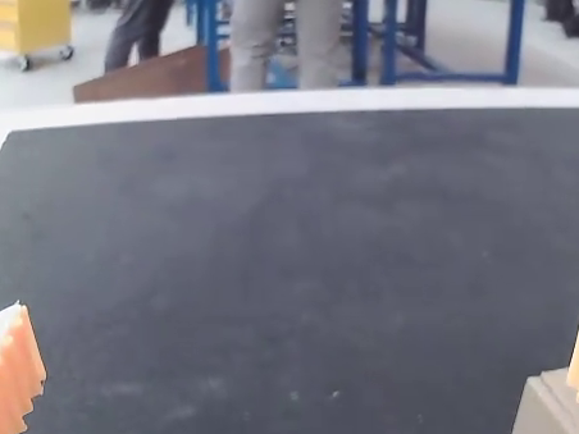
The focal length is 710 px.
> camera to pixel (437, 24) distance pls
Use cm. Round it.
575 cm
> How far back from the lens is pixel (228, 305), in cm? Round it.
53 cm
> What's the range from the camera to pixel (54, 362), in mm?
455 mm
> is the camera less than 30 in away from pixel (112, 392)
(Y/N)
Y
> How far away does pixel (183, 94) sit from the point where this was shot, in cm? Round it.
334 cm
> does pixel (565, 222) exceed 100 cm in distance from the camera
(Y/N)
N
